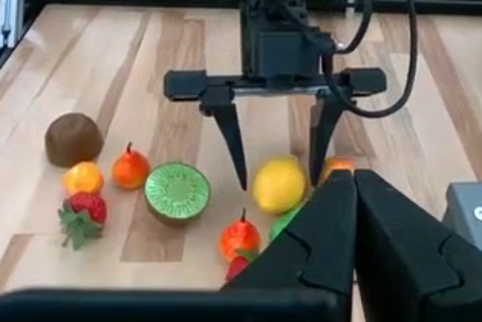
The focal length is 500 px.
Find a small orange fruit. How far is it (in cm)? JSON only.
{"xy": [83, 178], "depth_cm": 40.4}
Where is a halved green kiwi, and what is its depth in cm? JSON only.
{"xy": [178, 187], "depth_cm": 39.4}
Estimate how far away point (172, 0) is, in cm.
68.6
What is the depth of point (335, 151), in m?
0.488
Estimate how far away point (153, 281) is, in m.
0.365
